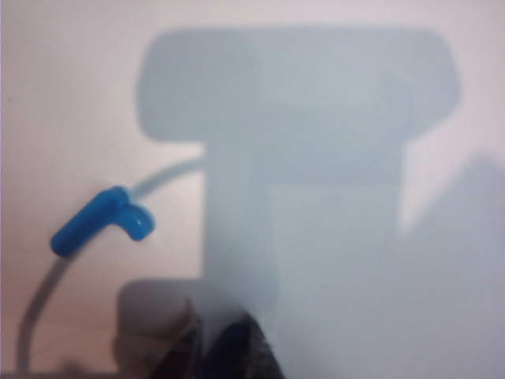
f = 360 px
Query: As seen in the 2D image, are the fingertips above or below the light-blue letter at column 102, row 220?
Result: below
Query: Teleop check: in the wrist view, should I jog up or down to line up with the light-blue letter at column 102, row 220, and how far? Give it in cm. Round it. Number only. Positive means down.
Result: -3
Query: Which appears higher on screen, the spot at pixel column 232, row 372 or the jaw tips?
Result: the jaw tips
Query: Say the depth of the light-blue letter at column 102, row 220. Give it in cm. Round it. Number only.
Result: 9
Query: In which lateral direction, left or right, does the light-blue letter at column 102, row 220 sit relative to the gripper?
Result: left
